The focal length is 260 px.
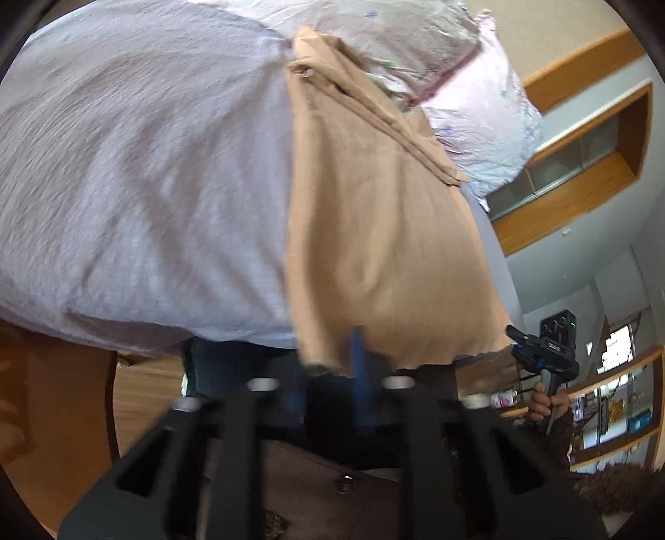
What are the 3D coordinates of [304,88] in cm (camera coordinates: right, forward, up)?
(-2.9, 22.0, 19.3)

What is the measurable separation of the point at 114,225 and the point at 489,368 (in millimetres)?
3535

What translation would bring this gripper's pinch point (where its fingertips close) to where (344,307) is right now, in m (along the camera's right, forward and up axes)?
(0.007, 0.003, 0.015)

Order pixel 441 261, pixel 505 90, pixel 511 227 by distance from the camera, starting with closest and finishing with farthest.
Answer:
pixel 441 261, pixel 505 90, pixel 511 227

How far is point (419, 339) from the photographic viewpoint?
175mm

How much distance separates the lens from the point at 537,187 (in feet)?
4.66

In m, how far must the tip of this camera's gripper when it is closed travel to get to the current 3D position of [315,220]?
0.06

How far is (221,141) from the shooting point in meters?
0.13

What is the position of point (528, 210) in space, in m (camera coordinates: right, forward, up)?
(1.506, 1.492, 0.463)

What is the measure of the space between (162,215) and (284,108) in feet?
0.53

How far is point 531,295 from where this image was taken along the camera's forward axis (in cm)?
225.5

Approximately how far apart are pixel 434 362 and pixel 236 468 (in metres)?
0.18

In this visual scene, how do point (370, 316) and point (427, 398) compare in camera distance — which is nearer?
point (427, 398)

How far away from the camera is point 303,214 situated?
13.5 cm

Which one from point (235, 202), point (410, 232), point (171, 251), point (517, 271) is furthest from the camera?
point (517, 271)

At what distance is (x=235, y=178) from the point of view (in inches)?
4.93

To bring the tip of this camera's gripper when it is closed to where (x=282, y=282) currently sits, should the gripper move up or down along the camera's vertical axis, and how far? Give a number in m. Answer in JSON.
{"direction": "up", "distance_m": 0.029}

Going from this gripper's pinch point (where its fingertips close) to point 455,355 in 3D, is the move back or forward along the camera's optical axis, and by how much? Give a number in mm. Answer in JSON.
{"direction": "forward", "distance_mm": 87}

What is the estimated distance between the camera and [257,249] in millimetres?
119

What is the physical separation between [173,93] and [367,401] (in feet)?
0.64

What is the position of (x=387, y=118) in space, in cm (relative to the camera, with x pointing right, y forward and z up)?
(8.2, 32.3, 22.4)

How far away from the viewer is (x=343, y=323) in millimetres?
128

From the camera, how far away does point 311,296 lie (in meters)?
0.12

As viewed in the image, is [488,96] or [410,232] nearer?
[410,232]

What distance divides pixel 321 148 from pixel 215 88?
0.318 feet

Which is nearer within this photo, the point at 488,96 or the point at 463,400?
the point at 463,400

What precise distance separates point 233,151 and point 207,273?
0.260ft
